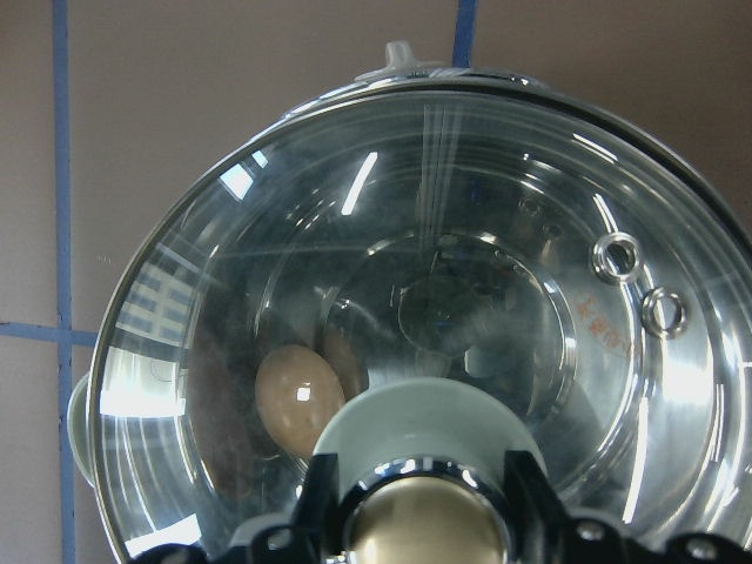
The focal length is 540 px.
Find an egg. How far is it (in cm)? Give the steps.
Location: (299, 388)
Endpoints: (270, 434), (319, 356)
Size in pixels = √((319 − 270)² + (434 − 356)²) = 92 px
Actual size ≈ 4.3 cm
Distance = focal length × actual size ÷ size in pixels = 540 × 4.3 ÷ 92 = 25.2 cm
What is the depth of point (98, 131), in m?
0.332
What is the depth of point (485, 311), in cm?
27.7
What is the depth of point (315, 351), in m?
0.267
